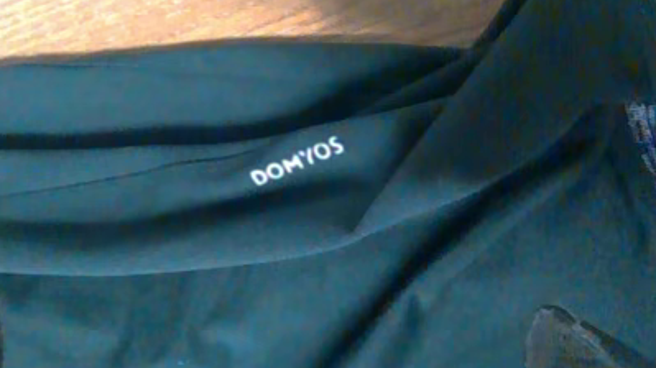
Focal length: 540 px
### What's the along-axis gap between the gripper tips and the black garment @ column 293, row 311?
(A) 6 centimetres (B) 12 centimetres
B

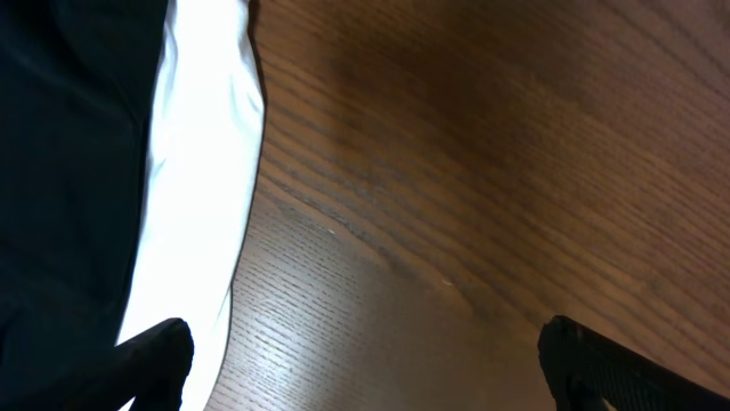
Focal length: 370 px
### What's the along-axis gap between the gripper tips and the white garment @ column 207, row 129?
(A) 53 centimetres (B) 27 centimetres (C) 7 centimetres (D) 14 centimetres
D

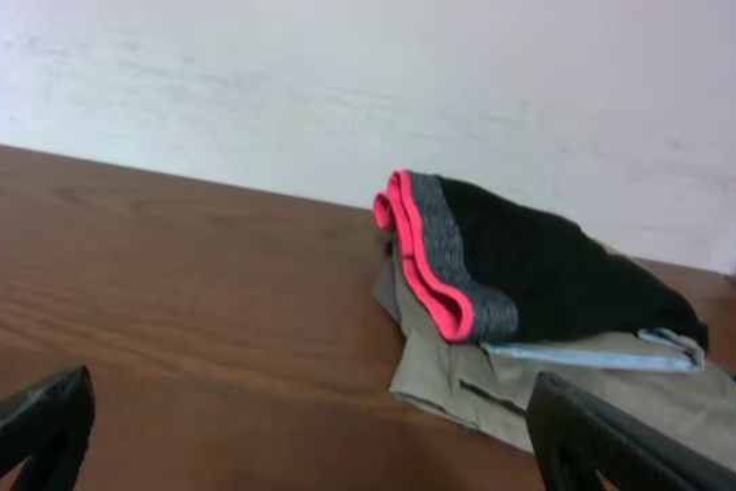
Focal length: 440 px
### What's the along-axis gap between the gripper tips and the black garment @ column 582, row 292?
(A) 18 centimetres (B) 25 centimetres (C) 36 centimetres (D) 51 centimetres
B

